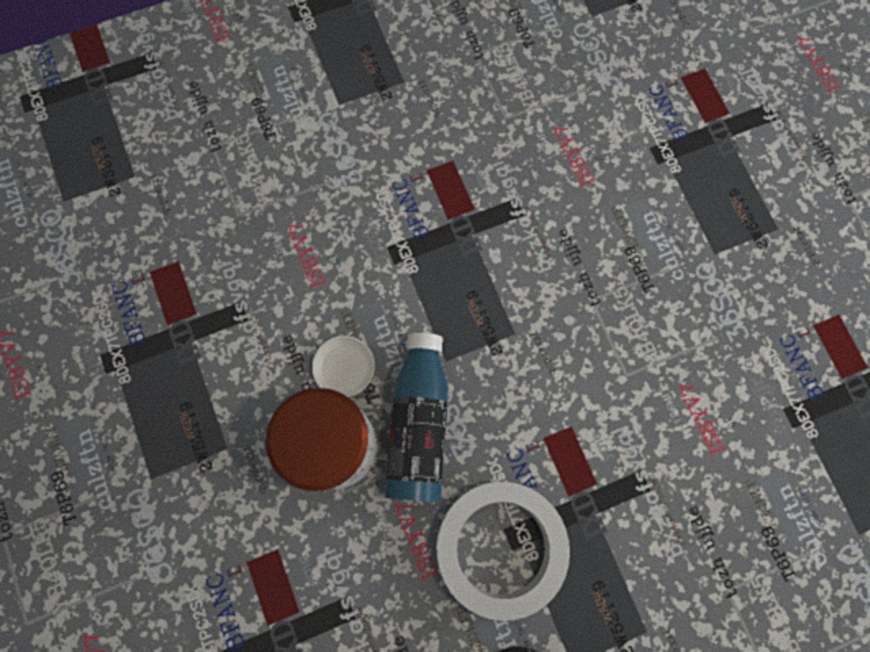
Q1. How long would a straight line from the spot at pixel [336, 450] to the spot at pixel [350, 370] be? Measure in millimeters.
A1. 131

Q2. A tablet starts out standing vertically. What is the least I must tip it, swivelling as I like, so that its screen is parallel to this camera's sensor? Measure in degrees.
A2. 77

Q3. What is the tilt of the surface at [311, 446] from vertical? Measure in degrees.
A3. 90

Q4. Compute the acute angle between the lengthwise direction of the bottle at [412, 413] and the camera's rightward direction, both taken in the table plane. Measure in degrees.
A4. 86

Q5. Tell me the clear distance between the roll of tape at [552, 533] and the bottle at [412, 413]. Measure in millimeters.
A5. 10

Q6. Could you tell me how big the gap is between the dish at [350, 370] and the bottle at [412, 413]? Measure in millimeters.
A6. 23

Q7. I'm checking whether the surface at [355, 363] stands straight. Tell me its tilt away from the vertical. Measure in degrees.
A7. 90

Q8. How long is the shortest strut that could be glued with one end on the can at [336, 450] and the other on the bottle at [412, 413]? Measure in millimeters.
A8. 11

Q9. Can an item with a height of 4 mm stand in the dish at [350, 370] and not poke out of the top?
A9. Yes.

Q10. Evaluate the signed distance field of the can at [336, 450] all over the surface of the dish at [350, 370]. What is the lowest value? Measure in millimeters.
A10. 5

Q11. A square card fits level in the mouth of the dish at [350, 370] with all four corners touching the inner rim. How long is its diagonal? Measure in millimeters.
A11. 52

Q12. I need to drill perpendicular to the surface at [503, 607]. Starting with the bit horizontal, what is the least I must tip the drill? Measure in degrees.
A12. 90

